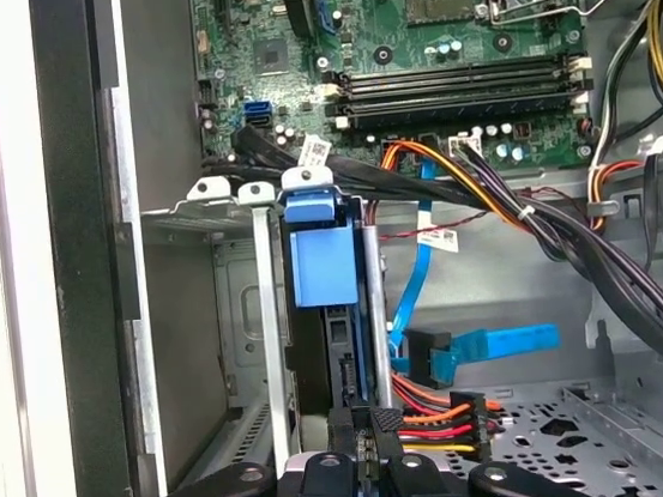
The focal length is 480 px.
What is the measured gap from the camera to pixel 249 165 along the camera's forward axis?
252 mm

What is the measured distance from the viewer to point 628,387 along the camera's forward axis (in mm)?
283

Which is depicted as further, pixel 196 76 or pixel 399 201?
pixel 196 76

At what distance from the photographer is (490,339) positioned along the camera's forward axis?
0.650ft

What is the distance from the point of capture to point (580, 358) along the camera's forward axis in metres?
0.31

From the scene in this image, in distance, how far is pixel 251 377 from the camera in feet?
1.04

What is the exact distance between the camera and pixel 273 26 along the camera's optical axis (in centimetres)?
30.3

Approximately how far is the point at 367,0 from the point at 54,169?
22.9 cm

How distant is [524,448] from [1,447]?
0.35 meters

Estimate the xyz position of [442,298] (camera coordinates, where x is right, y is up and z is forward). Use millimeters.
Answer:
(74, -33, 315)

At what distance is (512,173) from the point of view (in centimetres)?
29.8

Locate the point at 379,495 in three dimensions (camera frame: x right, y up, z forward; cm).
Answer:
(1.2, -6.3, 12.1)

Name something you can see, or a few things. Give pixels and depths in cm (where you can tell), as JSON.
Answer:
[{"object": "black wire connector", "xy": [480, 424]}, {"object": "cable tag", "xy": [437, 237]}, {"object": "green motherboard", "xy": [431, 26], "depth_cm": 29.8}, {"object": "flat blue cable", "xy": [490, 345]}]

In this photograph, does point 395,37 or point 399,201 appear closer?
point 399,201

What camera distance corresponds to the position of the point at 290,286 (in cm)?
16.4

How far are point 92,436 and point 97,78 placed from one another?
11.4cm

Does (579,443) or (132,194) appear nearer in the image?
(132,194)

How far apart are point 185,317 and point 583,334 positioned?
0.820 ft
